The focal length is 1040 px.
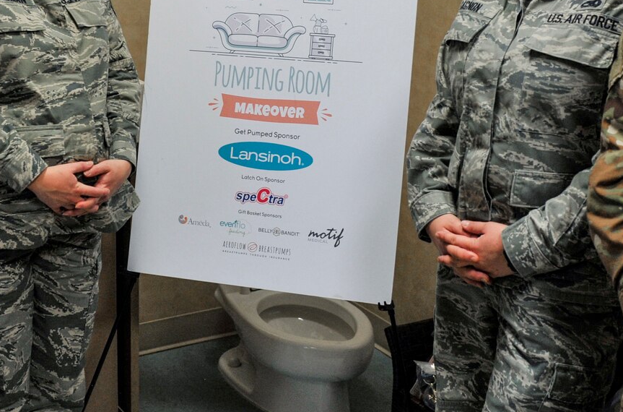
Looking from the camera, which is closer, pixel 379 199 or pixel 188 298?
pixel 379 199

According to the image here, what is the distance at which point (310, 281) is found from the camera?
2.26 m

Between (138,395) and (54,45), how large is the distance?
1129 mm

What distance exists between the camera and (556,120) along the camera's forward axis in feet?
5.41

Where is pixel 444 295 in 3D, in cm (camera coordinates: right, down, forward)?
(24, 16, 188)

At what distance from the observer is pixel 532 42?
1657mm

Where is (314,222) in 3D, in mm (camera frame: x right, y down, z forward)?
(6, 34, 2245)

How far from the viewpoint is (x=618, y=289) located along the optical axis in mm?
1422

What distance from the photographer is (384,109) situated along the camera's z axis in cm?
217

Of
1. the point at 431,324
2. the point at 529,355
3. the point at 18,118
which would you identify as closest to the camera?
the point at 529,355

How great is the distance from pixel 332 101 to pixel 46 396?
35.0 inches

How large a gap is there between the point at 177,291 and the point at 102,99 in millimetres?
1288

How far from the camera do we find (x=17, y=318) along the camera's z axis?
6.99ft

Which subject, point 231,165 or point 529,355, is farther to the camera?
point 231,165

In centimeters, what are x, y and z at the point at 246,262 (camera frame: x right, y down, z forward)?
(-14, 12, 230)

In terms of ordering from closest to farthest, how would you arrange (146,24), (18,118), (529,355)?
(529,355), (18,118), (146,24)

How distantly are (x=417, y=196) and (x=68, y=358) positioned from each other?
876 millimetres

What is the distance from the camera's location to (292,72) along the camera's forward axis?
2.21 meters

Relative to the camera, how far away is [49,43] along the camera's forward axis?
2.02 m

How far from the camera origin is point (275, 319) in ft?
9.70

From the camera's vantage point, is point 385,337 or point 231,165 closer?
point 231,165

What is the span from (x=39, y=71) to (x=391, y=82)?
0.71 metres

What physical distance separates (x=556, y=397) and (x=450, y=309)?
0.87 ft
